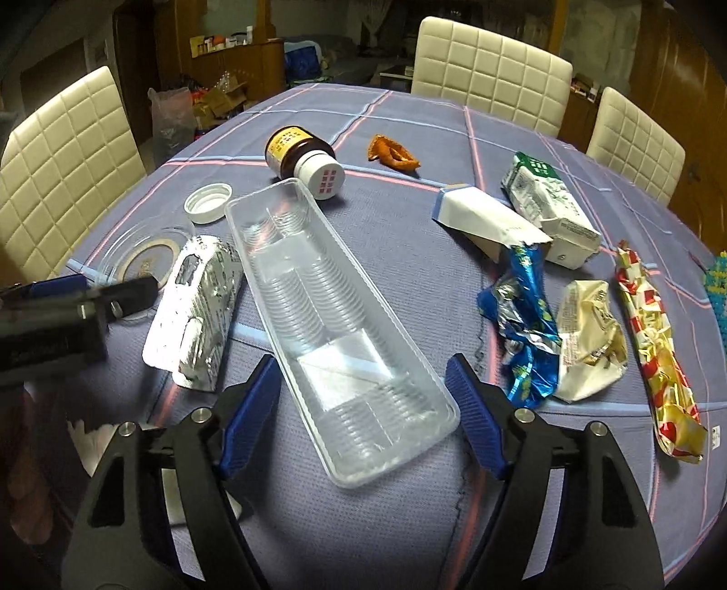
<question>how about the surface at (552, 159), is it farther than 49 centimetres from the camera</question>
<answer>No.</answer>
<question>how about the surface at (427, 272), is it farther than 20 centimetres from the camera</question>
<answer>No.</answer>
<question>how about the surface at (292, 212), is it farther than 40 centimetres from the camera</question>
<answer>No.</answer>
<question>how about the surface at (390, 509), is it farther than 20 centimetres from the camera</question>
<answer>No.</answer>
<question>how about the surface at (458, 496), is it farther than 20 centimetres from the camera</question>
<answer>No.</answer>
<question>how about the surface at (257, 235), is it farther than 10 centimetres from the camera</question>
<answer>Yes.</answer>
